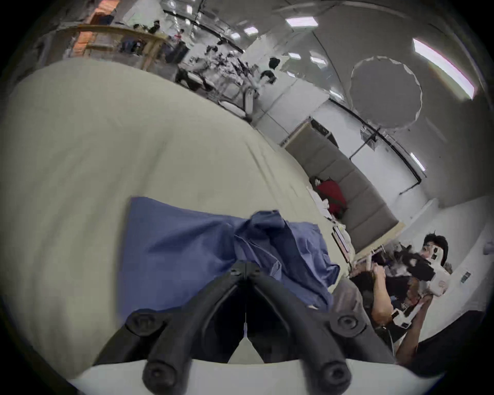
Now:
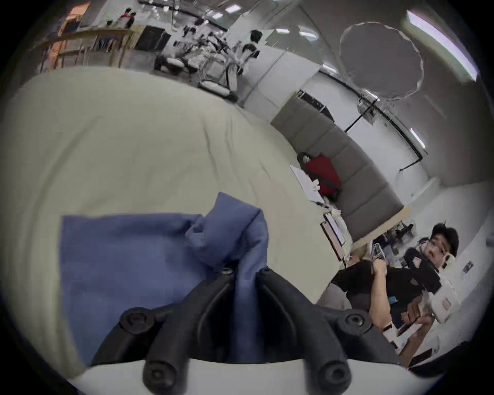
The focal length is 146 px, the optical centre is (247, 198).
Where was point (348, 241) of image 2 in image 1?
[352, 251]
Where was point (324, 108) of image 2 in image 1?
[330, 134]
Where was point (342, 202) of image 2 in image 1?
[346, 218]
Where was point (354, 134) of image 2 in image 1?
[358, 161]
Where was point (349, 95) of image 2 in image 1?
[353, 121]
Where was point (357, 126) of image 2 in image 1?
[361, 152]
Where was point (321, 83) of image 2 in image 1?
[328, 110]
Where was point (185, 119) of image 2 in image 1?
[236, 141]
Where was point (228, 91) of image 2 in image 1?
[244, 113]
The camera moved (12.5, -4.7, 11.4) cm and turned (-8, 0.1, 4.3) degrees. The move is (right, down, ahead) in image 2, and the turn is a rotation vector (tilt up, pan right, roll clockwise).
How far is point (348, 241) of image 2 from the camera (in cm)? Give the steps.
Match in image 1: (352, 251)
Lens distortion: too large to triangulate
Estimated depth ≈ 59.0 cm
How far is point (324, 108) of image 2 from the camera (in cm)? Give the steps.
Match in image 1: (330, 134)
Lens distortion: too large to triangulate
Estimated depth ≈ 312.9 cm
